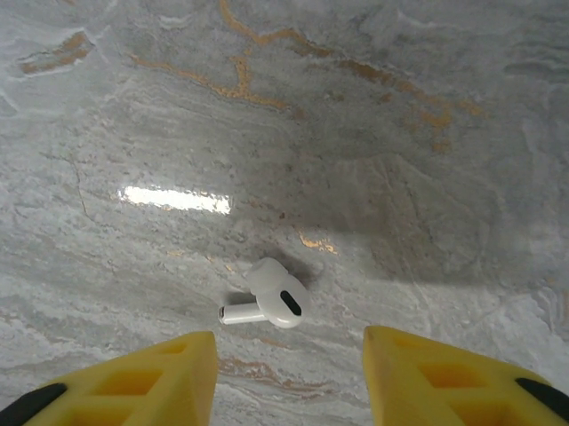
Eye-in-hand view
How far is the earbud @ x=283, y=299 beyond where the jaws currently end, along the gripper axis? 0.014m
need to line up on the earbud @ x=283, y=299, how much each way Left 0.002m; up 0.004m
